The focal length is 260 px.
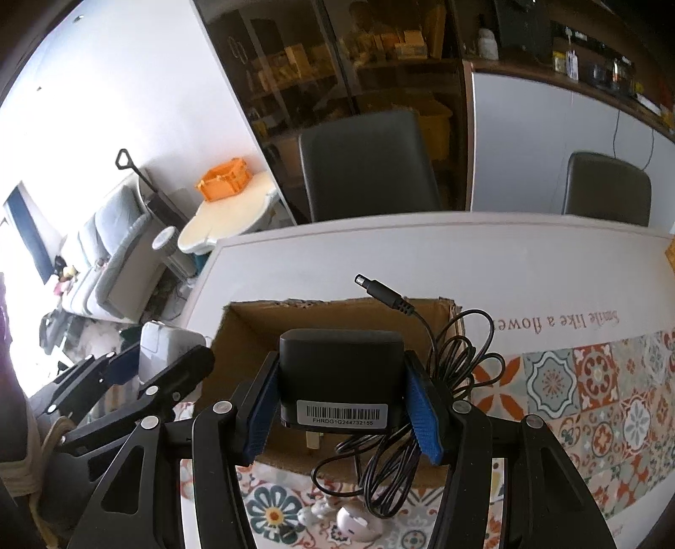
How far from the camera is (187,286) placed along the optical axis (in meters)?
1.731

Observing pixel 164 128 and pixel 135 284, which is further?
pixel 135 284

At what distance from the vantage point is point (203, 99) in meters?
1.015

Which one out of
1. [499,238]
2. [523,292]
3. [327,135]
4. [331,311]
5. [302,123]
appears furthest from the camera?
[302,123]

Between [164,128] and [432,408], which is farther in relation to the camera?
[164,128]

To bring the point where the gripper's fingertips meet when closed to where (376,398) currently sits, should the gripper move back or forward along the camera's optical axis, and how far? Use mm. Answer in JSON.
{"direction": "back", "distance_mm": 33}

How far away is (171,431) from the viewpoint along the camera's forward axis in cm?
6.2

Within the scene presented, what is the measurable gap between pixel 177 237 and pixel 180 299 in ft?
1.941

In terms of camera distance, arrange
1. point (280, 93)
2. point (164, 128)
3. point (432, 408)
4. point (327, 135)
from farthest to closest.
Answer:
1. point (164, 128)
2. point (280, 93)
3. point (327, 135)
4. point (432, 408)

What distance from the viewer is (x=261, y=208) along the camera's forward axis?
45.06 inches

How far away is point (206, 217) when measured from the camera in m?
1.277

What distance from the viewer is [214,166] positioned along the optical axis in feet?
4.576

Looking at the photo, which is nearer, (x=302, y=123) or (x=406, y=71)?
(x=406, y=71)

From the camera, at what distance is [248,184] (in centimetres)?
135.1

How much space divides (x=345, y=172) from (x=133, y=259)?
1.635m

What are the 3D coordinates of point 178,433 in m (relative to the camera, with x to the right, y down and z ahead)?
(-0.052, 0.046, 0.062)

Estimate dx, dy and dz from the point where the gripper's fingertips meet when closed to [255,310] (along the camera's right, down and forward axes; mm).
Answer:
(-89, -16, 128)

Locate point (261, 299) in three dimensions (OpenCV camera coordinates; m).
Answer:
(-0.150, 0.016, 0.471)

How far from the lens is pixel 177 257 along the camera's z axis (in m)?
1.352

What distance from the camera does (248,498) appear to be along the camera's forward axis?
0.263 metres

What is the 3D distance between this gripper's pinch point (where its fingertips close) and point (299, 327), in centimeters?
14.6

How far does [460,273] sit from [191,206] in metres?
1.970

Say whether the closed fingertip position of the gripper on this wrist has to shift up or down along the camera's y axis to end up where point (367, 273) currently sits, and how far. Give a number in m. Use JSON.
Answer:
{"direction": "up", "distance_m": 0.066}

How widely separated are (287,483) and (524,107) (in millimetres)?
1113

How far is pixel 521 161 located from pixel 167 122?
74.74 inches

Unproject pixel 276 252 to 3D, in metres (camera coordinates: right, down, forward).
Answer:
(-0.137, -0.081, 0.536)

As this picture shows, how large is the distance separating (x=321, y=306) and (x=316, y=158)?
25.22 inches
